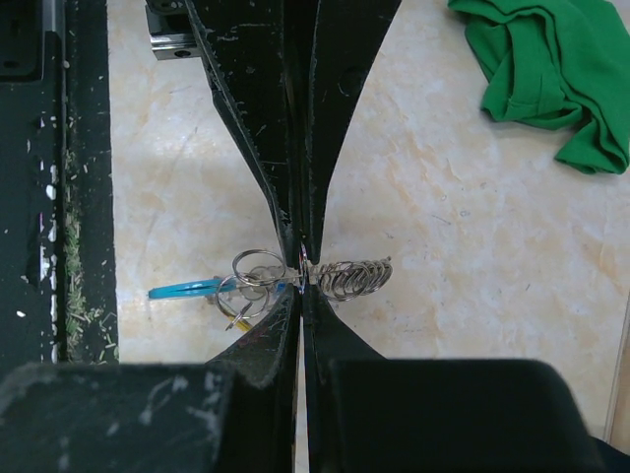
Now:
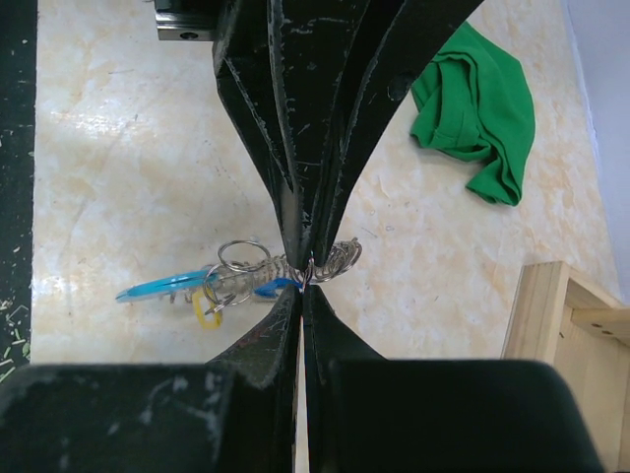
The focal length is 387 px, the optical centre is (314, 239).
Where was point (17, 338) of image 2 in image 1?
[109, 342]
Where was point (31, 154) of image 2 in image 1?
[110, 175]
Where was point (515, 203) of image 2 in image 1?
[621, 170]
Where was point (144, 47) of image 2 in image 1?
[199, 64]
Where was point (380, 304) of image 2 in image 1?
[460, 296]
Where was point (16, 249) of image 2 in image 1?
[103, 262]
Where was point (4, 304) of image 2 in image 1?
[97, 311]
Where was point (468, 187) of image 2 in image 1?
[557, 159]
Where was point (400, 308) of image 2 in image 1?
[484, 300]
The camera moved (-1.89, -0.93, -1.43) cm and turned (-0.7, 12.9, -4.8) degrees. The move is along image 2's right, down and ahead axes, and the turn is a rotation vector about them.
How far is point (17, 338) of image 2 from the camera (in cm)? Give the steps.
Same point in image 1: (109, 342)
Lens distortion: small
With the camera's turn undone = (109, 342) rotated by (0.7, -12.9, 4.8) degrees = (-29, 330)
Disparity in x = -29 - 17 = -46 px
Pixels from centre = -29 - 314 = -343 px
Depth = (focal length × move right - pixels from centre × move ahead) / disparity = (387 × (-1.89) - (-343) × (-1.43)) / (-46) = (-731.43 - 490.49) / (-46) = -1221.92 / (-46) = 26.6 cm
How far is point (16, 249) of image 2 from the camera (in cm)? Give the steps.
Same point in image 1: (103, 262)
Lens distortion: small
With the camera's turn undone = (103, 262) rotated by (0.7, -12.9, 4.8) degrees = (-29, 236)
Disparity in x = -29 - 16 = -45 px
Pixels from centre = -29 - 314 = -343 px
Depth = (focal length × move right - pixels from centre × move ahead) / disparity = (387 × (-1.89) - (-343) × (-1.43)) / (-45) = (-731.43 - 490.49) / (-45) = -1221.92 / (-45) = 27.2 cm
